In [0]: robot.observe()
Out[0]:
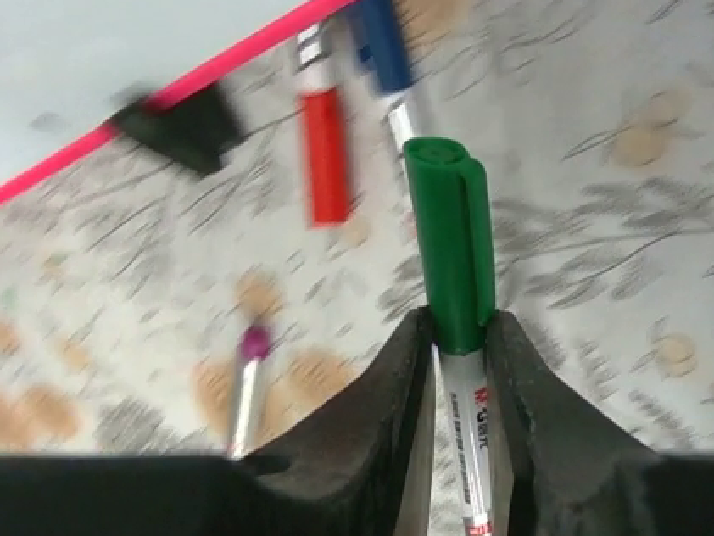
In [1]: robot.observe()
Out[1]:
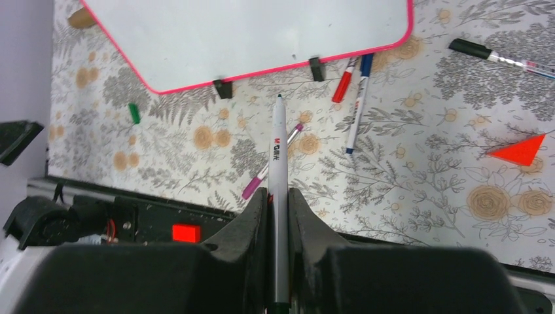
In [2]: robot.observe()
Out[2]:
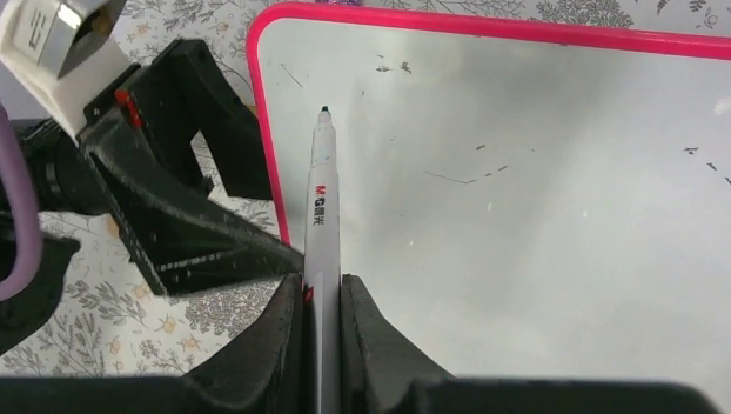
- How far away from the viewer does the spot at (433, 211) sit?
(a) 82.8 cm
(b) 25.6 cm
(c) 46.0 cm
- (b)
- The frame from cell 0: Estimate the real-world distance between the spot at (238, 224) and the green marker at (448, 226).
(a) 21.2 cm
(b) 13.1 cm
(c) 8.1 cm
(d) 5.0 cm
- (b)
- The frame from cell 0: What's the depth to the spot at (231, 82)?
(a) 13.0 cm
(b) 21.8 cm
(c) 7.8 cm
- (b)
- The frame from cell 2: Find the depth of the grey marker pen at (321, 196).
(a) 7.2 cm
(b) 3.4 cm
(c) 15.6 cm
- (c)
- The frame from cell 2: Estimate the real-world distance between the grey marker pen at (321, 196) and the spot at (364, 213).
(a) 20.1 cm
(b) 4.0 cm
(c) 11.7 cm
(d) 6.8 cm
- (c)
